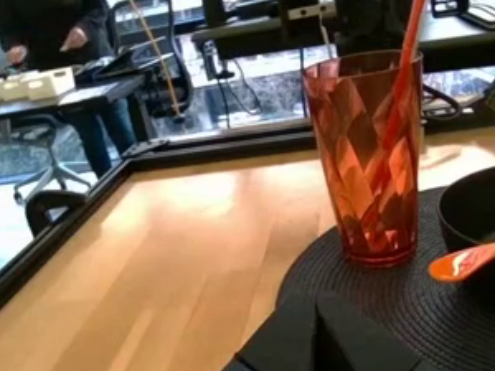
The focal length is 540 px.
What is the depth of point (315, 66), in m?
0.436
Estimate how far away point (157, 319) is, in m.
0.453
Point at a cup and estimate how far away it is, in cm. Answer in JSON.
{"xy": [368, 142], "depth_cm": 40.6}
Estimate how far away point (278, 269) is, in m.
0.492
